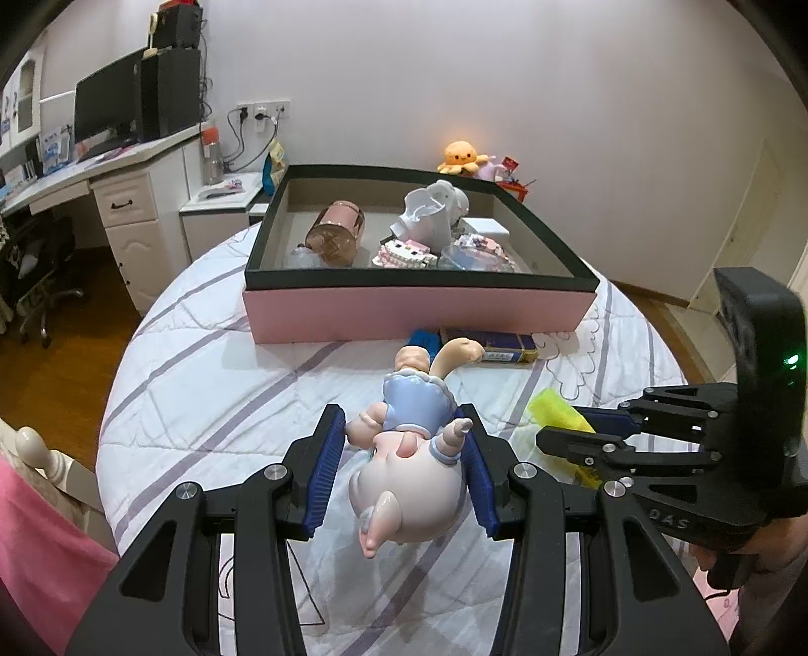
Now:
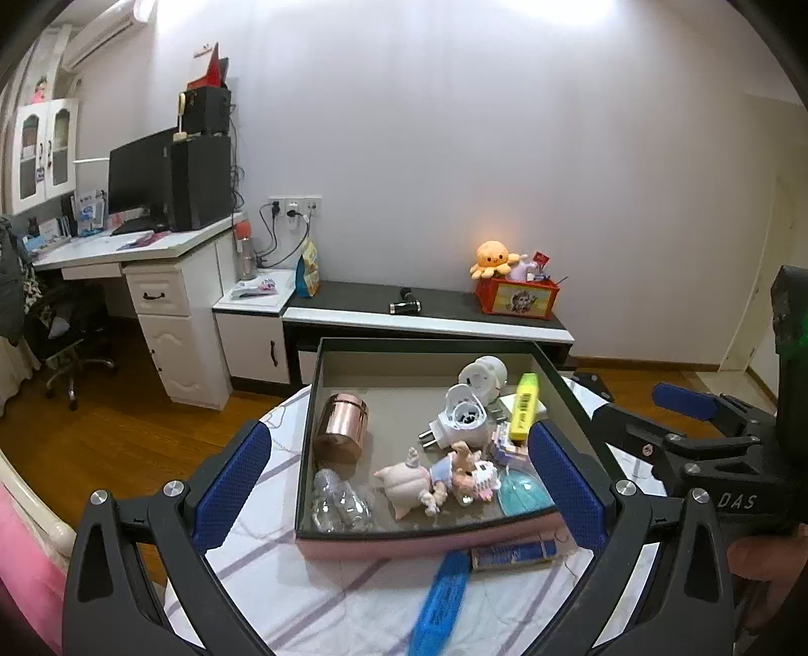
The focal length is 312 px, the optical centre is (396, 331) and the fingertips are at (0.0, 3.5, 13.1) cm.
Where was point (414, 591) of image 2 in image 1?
[374, 373]
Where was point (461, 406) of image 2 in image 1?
[421, 209]
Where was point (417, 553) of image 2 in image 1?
[379, 332]
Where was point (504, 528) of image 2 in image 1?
[477, 295]
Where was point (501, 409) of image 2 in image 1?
[464, 227]
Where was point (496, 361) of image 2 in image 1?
[457, 189]
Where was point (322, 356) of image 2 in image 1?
[287, 179]
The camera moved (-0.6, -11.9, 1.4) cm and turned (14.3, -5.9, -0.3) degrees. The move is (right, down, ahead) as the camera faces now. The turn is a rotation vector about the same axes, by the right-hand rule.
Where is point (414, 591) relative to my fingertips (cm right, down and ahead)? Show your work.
Match in image 1: (374, 373)
Lens distortion: too large to triangulate
Depth by eye ≈ 17.2 cm
Right of the camera ≈ 1.3 cm
Down from the camera ≈ 19.4 cm
From the fingertips = (right, down, depth) − fingertips = (1.3, 19.4, 17.2) − (0.0, 3.5, 13.1) = (1.3, 15.9, 4.1) cm
Between the fingers? no
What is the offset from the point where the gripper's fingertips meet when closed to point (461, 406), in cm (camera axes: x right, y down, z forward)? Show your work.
Match in image 1: (421, 209)
Lens distortion: too large to triangulate
Depth by eye ≈ 29.3 cm
Right of the camera ≈ 6.3 cm
Down from the camera ≈ 7.3 cm
From the fingertips = (right, down, depth) − fingertips = (6.3, 7.3, 29.3) − (0.0, 3.5, 13.1) = (6.3, 3.8, 16.2) cm
Between the fingers? no
